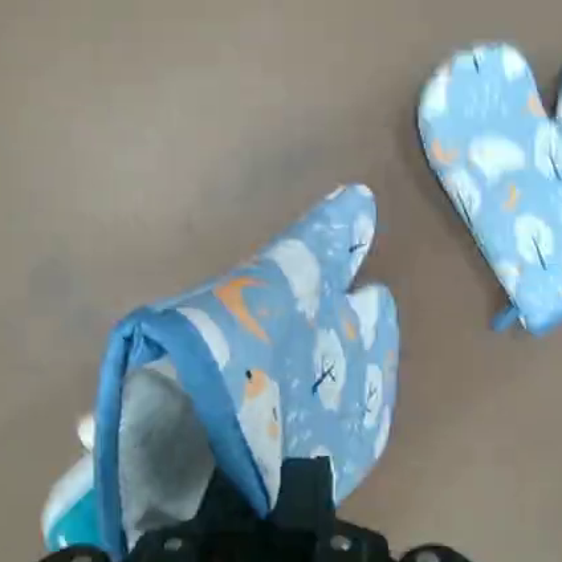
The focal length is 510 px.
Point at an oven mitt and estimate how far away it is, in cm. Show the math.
Location: (532, 184)
Edge pixels: (504, 44), (551, 327)
Size in the image = sqrt((551 - 504)^2 + (327 - 44)^2) = 287 px
Real size: about 25.7 cm
Distance = focal length * real size / size in the image = 510 * 25.7 / 287 = 45.7 cm
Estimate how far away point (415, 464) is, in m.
0.547
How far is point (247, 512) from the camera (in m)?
0.118
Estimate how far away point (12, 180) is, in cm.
41.5
